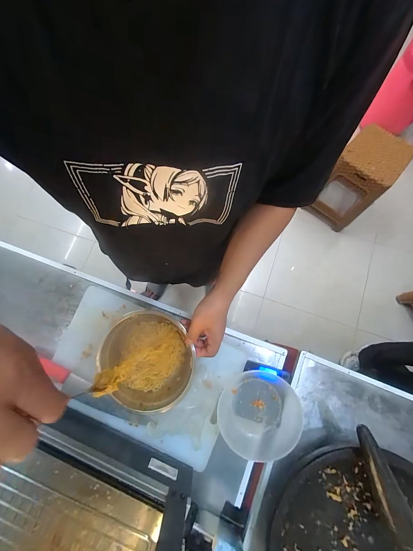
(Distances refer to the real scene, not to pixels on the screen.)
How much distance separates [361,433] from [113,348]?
1.749 feet

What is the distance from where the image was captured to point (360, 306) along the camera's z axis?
4.583ft

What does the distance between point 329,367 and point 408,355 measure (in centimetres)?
103.6

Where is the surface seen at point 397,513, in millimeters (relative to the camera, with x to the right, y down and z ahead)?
(321, 401, 365)

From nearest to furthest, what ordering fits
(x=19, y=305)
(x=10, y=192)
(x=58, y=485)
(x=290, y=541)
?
(x=58, y=485), (x=290, y=541), (x=19, y=305), (x=10, y=192)

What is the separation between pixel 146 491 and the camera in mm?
373

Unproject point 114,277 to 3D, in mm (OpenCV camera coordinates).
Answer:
(-664, 22, 1542)

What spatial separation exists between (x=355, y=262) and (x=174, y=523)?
1.699m

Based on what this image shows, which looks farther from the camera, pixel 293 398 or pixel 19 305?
pixel 19 305

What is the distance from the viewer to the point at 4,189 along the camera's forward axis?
130.3cm

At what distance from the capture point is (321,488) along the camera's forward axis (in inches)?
17.41

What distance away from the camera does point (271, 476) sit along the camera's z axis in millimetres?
469

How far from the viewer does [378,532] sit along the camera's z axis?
420 mm

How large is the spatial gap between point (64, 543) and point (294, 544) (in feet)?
1.395

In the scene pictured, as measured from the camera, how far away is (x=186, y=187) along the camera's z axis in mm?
231

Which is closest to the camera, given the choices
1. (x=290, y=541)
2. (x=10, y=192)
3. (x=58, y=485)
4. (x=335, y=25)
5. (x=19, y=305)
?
(x=335, y=25)

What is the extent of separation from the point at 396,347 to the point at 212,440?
4.322ft

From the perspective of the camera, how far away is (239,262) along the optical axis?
415mm

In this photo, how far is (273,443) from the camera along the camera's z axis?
48.1 cm

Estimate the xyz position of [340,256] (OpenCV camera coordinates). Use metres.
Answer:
(0.970, -0.134, 1.618)

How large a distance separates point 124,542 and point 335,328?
140.4 cm

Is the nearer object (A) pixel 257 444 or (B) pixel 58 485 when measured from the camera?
(B) pixel 58 485

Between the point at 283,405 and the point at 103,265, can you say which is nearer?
the point at 283,405
